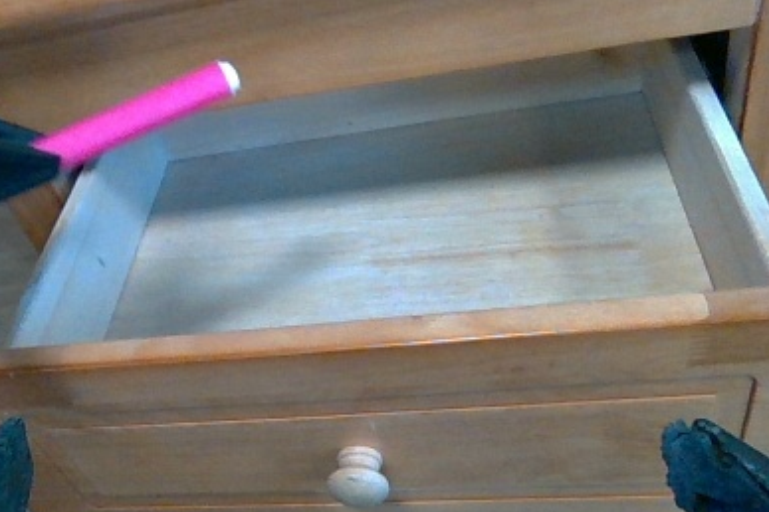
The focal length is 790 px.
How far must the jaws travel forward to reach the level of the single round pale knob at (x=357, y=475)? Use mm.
160 mm

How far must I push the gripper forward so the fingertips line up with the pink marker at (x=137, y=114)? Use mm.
224 mm

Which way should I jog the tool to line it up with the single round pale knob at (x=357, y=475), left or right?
right

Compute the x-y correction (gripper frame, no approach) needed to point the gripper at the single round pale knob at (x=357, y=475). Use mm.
25 mm to the right and 167 mm down

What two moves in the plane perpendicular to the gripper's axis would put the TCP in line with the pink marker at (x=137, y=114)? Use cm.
6.3 cm to the left and 3.6 cm down

